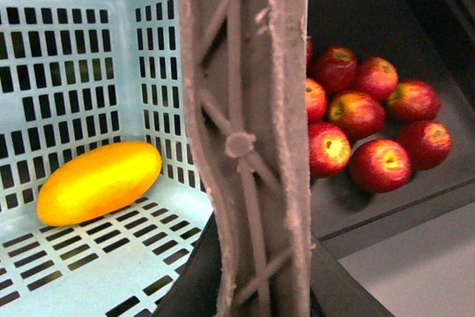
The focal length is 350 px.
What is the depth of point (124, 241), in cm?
28.3
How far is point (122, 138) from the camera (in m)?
0.355
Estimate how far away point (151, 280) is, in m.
0.245
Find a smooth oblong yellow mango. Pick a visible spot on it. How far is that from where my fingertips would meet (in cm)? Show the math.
Where the fingertips would meet: at (248, 193), depth ≈ 10.2 cm
Smooth oblong yellow mango: at (109, 177), depth ≈ 30.3 cm
Forward = object depth - fingertip depth = 30.3 - 10.2 = 20.1 cm
Right of the fingertips ≈ -9.9 cm
Down from the fingertips ≈ 2.3 cm
Straight-line distance = sqrt(forward^2 + right^2 + down^2) = sqrt(20.1^2 + (-9.9)^2 + 2.3^2) = 22.5 cm
